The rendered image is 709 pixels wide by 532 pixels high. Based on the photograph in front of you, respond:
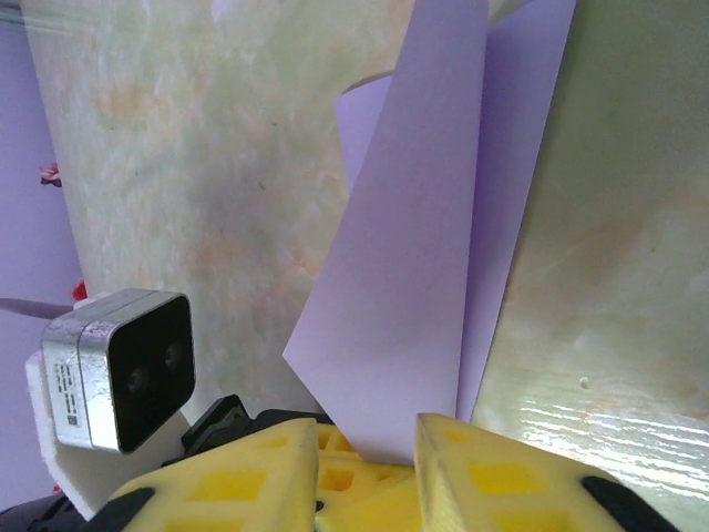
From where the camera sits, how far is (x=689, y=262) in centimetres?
8.8

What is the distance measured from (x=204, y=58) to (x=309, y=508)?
8.67 inches

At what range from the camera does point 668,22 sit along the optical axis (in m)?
0.084

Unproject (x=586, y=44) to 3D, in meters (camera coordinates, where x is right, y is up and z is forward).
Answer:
(0.051, 0.049, 0.095)

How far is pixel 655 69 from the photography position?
0.285 ft

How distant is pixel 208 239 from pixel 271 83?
0.110 m

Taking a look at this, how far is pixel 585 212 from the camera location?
10.2 cm

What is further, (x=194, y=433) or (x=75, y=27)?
(x=75, y=27)

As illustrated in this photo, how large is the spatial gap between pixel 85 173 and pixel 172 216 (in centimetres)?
23.5

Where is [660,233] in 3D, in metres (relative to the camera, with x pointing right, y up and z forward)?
(0.065, 0.007, 0.091)

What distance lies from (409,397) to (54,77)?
560 mm

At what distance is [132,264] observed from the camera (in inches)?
15.13

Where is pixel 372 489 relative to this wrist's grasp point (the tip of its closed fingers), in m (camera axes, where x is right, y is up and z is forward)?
(0.003, -0.032, 0.039)

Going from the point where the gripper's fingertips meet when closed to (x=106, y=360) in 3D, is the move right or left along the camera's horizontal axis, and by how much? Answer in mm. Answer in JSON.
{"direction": "left", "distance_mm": 72}

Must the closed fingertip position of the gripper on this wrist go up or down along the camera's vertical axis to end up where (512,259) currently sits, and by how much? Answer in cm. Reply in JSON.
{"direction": "up", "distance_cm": 3.8}

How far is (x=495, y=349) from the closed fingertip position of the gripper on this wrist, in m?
0.052

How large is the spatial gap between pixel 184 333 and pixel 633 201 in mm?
143

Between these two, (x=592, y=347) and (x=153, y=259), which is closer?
(x=592, y=347)

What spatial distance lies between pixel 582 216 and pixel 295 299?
5.14 inches

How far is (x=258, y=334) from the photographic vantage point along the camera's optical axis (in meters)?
0.232

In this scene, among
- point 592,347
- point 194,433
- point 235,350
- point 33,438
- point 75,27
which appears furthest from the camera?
point 33,438

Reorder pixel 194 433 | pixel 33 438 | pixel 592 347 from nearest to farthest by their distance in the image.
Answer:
pixel 592 347, pixel 194 433, pixel 33 438

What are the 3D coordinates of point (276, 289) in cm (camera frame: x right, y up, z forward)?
(-3.9, -1.1, 21.0)

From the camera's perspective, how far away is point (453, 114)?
0.098 metres

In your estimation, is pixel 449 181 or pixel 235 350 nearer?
pixel 449 181

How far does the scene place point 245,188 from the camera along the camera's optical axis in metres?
0.214

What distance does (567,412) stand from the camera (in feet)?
0.371
